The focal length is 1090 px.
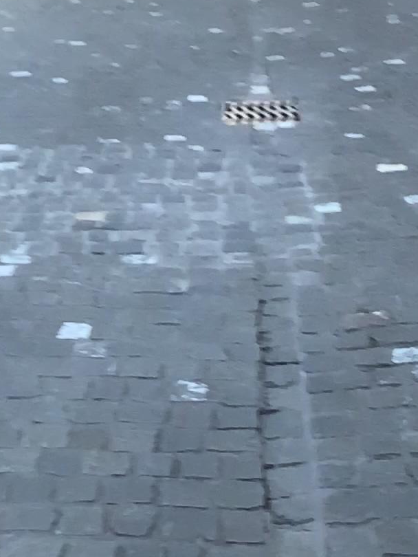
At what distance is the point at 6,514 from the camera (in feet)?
7.19

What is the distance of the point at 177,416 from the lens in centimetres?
257

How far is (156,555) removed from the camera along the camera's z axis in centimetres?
208

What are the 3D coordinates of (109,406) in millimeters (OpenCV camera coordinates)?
(-235, 299, 2608)

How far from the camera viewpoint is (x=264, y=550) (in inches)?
82.2

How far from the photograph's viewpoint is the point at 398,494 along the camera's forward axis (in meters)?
2.22

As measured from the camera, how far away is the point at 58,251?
139 inches

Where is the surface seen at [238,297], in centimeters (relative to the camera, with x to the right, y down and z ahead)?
(8, 5, 317)

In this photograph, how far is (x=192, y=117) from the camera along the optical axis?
15.7 ft

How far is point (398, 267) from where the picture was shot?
10.8 ft

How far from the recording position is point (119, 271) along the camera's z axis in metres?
3.36

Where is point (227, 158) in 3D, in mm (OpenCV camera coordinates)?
(76, -474, 4309)
